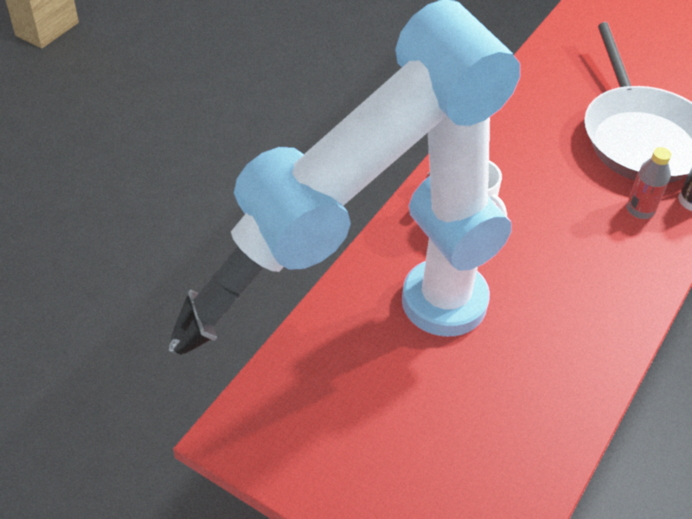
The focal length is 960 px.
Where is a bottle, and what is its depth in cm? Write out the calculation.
Position in the image: (650, 184)
Endpoints: (637, 176), (665, 188)
Size in the image = √((665 − 637)² + (188 − 176)²) = 30 px
Physical size ≈ 4.9 cm
Depth = focal length × physical size ÷ size in the image = 960 × 4.9 ÷ 30 = 156.8 cm
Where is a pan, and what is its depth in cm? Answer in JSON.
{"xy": [637, 122], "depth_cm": 180.9}
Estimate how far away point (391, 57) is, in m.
3.051
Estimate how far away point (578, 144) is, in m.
1.769
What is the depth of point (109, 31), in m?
3.088
